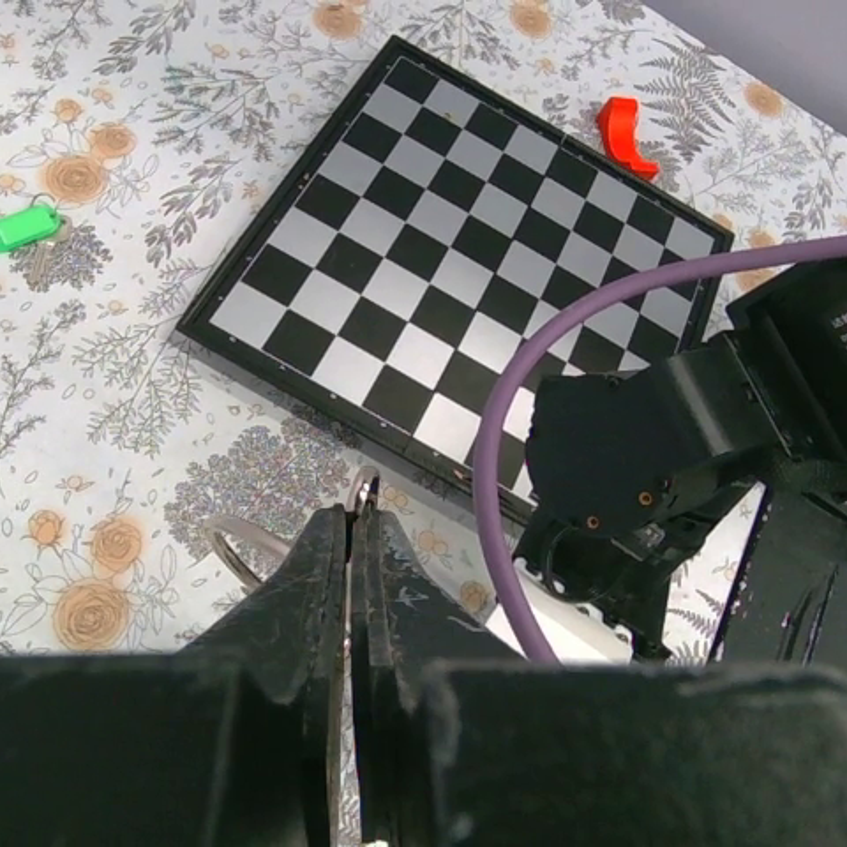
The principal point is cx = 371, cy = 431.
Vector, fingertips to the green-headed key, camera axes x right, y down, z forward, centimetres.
(-21.1, -14.9, 32.7)
